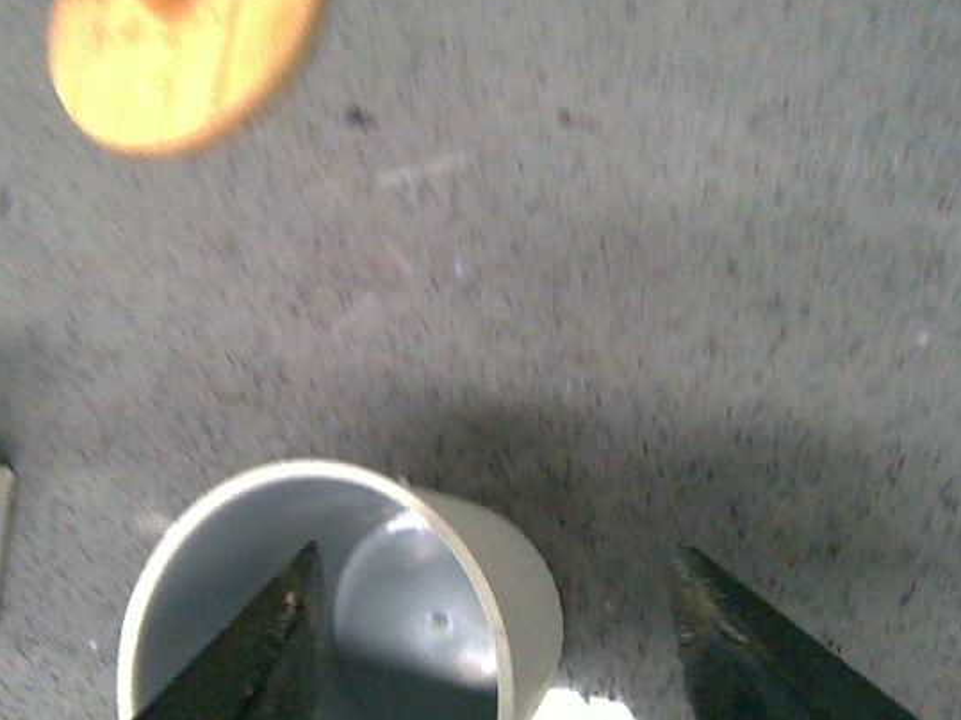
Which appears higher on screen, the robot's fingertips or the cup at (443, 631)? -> the robot's fingertips
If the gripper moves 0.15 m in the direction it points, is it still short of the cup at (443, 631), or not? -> no
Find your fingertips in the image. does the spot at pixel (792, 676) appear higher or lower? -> lower
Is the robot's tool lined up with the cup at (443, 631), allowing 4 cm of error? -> no
